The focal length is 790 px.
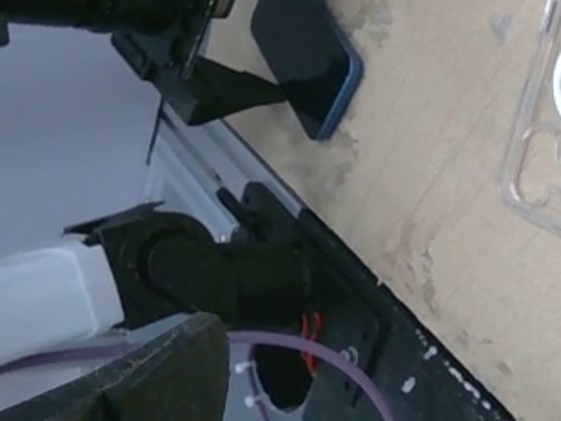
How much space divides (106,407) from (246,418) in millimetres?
568

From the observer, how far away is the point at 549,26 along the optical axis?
387 mm

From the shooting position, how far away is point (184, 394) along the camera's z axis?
0.429 ft

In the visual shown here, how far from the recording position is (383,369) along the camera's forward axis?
501mm

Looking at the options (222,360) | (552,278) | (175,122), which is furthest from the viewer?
(175,122)

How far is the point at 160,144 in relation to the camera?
80.7cm

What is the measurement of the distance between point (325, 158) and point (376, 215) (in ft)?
0.23

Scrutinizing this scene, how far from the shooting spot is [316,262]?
558 millimetres

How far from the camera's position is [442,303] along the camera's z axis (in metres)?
0.46

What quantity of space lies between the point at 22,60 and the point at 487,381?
499mm

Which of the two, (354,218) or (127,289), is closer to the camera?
(127,289)

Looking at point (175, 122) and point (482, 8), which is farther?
point (175, 122)

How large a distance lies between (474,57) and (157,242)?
0.707ft

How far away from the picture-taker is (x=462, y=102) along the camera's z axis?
44.7 centimetres

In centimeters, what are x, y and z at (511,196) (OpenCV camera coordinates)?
(12.2, -0.8, 40.9)

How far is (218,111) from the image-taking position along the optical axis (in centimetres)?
56.8

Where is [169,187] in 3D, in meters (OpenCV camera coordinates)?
(-0.099, -0.021, 0.793)

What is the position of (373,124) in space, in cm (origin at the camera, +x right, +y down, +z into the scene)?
(6.1, -5.6, 52.0)

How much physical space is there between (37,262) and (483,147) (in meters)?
0.26

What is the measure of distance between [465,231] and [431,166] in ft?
0.16

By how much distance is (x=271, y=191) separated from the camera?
2.040ft

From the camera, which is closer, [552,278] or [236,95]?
[552,278]

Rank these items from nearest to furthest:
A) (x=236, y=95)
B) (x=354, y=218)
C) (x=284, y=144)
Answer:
(x=354, y=218)
(x=236, y=95)
(x=284, y=144)
